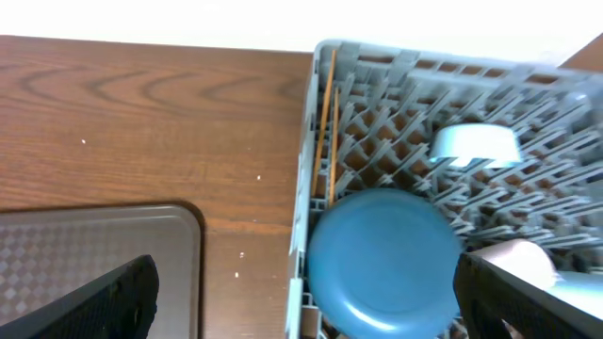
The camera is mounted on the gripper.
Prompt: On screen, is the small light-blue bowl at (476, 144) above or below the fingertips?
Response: above

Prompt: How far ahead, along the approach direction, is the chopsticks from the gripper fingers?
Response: 40.4 centimeters

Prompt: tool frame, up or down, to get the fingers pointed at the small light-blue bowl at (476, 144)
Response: down

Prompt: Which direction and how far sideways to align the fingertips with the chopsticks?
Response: 5.6 centimeters to the right

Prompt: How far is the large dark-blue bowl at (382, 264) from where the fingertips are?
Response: 28.4 centimeters

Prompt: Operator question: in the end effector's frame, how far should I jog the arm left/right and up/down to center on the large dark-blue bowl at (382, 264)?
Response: 9.4 centimeters to the right, then 17.5 centimeters down

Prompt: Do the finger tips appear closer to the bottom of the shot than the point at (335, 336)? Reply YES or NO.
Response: NO

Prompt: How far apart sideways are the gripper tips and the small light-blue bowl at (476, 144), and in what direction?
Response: 22.7 centimeters to the right

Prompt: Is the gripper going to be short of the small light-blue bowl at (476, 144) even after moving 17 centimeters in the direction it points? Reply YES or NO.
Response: YES

